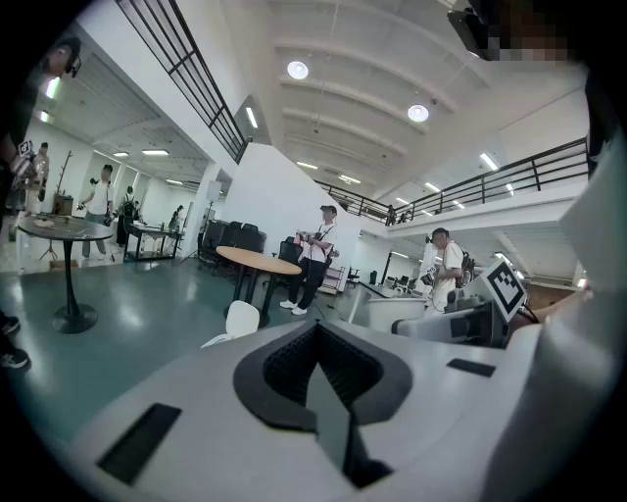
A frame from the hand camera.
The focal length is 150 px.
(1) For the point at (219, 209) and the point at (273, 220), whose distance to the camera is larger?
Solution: The point at (219, 209)
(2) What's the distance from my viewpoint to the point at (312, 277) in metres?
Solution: 2.27 metres
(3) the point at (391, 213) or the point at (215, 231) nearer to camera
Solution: The point at (215, 231)
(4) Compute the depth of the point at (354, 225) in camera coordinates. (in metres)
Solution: 3.93 metres
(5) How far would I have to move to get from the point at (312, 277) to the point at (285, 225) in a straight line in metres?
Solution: 1.96 metres
